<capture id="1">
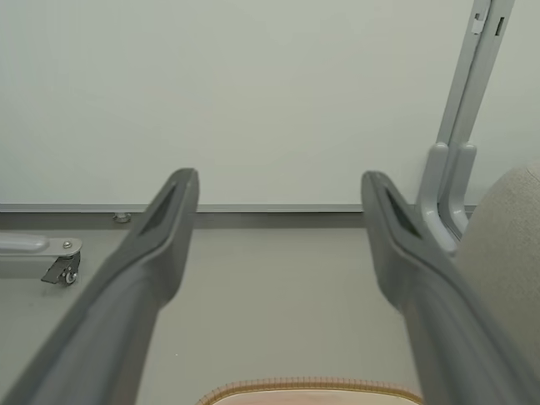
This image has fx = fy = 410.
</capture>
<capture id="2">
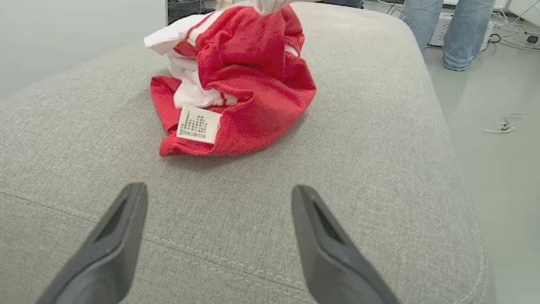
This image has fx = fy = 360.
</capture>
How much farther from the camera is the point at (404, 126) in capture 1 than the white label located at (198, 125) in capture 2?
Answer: 21.4 inches
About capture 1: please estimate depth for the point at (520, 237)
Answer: 21.5 inches
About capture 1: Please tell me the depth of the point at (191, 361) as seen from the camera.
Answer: 26.1 inches
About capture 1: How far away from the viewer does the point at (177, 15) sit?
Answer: 25.8 inches
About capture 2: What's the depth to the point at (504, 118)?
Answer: 56.8 inches
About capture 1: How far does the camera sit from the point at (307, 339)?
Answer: 28.0 inches
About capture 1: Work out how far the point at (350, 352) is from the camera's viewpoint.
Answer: 27.4 inches
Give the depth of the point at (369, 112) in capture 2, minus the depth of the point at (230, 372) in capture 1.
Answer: -9.5 inches
